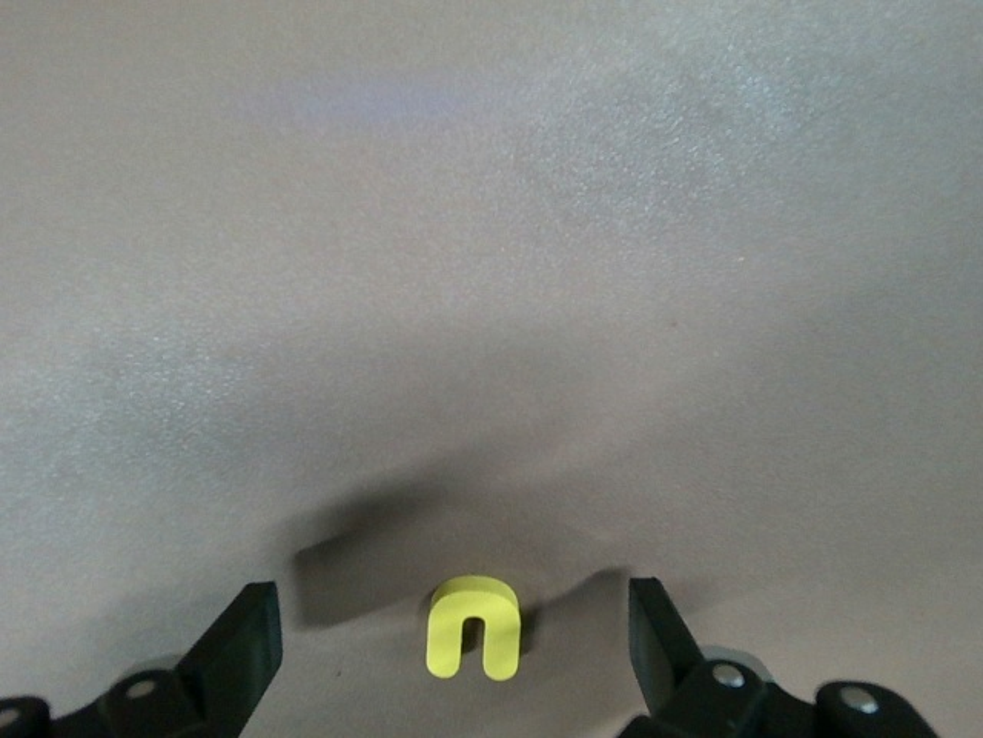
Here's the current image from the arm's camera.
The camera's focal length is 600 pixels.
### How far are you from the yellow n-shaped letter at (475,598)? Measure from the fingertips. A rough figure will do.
2 cm

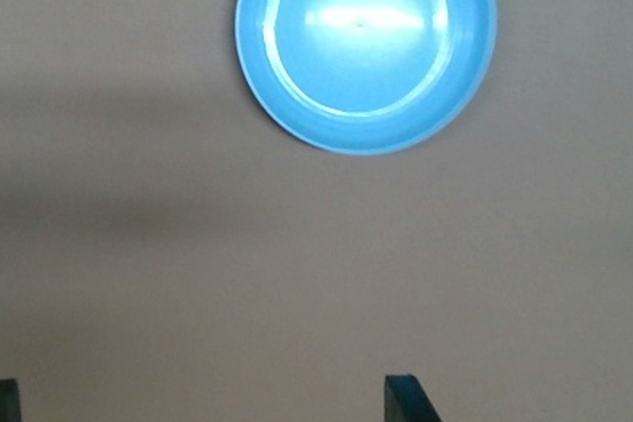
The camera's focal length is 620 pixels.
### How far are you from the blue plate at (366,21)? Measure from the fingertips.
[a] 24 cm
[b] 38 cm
b

